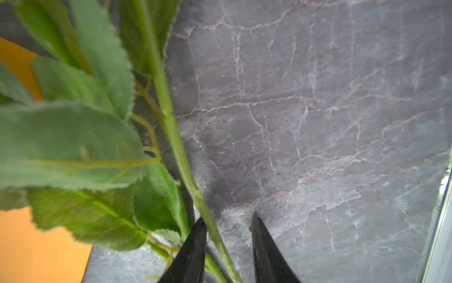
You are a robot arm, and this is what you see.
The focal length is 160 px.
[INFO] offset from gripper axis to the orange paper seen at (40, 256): 122 mm left; 25 mm down.
